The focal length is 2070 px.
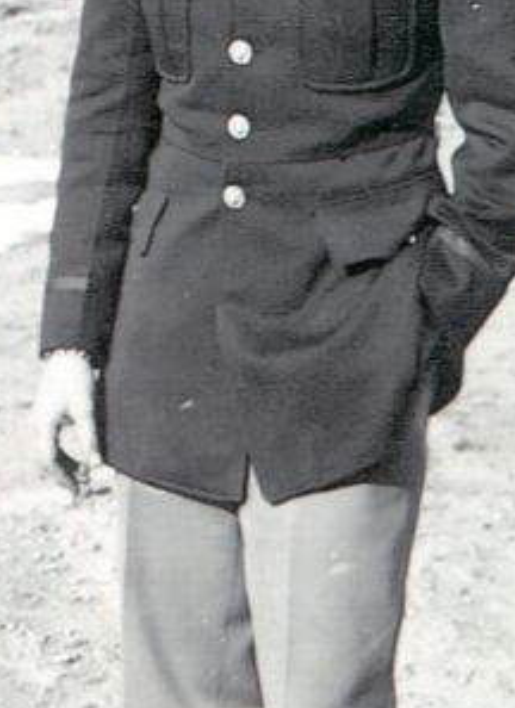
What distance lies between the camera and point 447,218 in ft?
7.13

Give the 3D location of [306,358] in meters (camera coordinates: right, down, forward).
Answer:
(0.05, 0.00, 2.21)

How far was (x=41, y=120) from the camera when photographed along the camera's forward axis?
23.3ft

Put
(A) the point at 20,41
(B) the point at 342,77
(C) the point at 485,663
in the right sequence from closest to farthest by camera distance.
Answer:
(B) the point at 342,77 < (C) the point at 485,663 < (A) the point at 20,41

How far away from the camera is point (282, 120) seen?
2201 millimetres

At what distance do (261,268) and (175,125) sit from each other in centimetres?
21

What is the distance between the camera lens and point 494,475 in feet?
14.9

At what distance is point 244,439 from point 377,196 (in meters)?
0.30

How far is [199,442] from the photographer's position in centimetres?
226

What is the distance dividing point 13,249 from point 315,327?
3.87 m

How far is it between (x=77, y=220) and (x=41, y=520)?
1862mm

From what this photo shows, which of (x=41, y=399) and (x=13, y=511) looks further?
(x=13, y=511)

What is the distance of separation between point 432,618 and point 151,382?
1641 mm

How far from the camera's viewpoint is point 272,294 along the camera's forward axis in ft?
7.30

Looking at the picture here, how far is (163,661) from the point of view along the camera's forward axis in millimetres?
2362

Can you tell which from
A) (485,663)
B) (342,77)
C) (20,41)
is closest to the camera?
(342,77)

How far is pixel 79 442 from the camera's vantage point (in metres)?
2.43

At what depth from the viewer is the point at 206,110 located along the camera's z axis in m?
2.26

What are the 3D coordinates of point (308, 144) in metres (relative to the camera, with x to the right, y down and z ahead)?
(0.05, -0.22, 2.20)

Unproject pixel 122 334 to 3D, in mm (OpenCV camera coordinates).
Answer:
(-154, -22, 2378)

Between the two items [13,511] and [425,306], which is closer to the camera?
[425,306]

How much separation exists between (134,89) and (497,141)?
0.45 metres

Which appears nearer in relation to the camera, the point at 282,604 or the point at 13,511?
the point at 282,604
